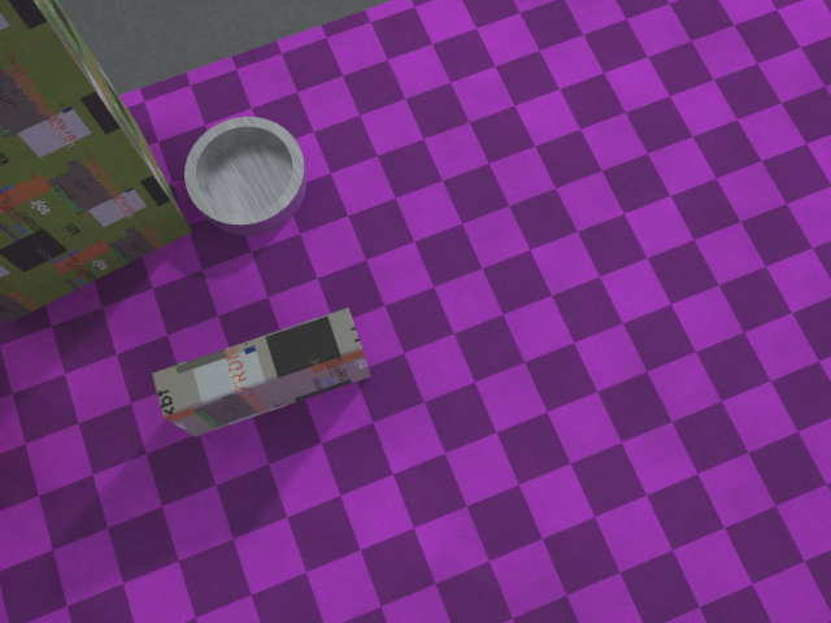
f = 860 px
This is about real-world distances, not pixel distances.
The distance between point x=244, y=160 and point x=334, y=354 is 12 centimeters.
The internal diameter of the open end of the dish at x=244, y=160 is 4 centimeters.
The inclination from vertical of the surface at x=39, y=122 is 0°.
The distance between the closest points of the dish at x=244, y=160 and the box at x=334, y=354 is 6 centimeters.
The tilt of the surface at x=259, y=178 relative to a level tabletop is 0°.
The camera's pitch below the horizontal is 72°.
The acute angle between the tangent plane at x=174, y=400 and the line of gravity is 90°.
